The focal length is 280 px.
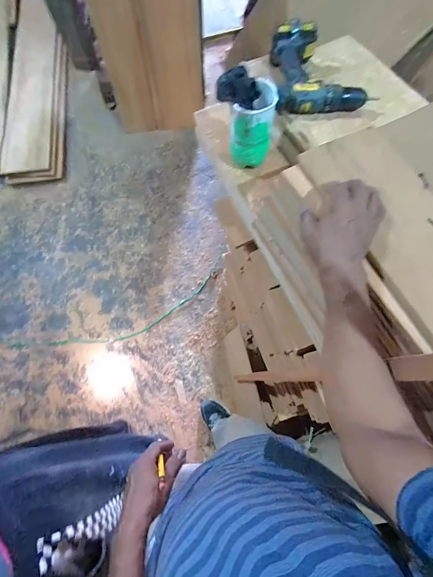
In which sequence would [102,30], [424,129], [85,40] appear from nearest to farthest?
1. [424,129]
2. [102,30]
3. [85,40]

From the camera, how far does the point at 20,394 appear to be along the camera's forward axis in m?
1.24

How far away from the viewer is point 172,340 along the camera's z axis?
1343 millimetres

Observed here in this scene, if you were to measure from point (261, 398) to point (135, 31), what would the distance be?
5.482ft

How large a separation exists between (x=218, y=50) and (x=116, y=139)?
942mm

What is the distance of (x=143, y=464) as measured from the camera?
45.0 cm

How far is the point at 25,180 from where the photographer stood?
1494mm

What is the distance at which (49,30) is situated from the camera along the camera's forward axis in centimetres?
170.8

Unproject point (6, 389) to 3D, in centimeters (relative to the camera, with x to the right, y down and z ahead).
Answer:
(-94.4, 45.5, 124.7)

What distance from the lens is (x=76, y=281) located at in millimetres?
1408

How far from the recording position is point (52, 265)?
141.5cm

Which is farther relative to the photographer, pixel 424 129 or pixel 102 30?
pixel 102 30

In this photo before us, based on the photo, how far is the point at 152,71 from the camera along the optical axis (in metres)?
1.40

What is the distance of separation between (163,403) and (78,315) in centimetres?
59.4

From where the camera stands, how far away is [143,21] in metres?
1.24

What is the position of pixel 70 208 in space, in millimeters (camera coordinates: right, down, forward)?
(-796, -438, 1507)

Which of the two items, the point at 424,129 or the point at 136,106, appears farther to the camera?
the point at 136,106

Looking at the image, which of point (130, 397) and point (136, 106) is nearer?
point (130, 397)

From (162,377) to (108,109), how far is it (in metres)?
1.54

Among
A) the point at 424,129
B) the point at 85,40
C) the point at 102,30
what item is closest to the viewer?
the point at 424,129

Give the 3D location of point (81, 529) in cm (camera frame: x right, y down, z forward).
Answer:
(-23.7, 42.3, 48.6)

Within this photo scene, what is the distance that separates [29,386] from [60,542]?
1.01m

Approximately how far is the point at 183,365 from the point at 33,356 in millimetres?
700
